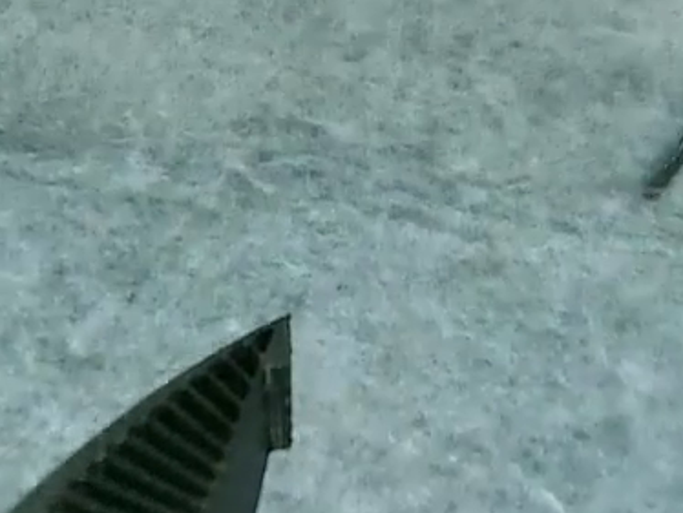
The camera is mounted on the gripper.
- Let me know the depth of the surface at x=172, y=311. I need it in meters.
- 0.174 m.
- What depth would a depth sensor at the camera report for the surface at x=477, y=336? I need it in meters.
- 0.169 m.
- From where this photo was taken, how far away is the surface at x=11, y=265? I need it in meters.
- 0.179 m.
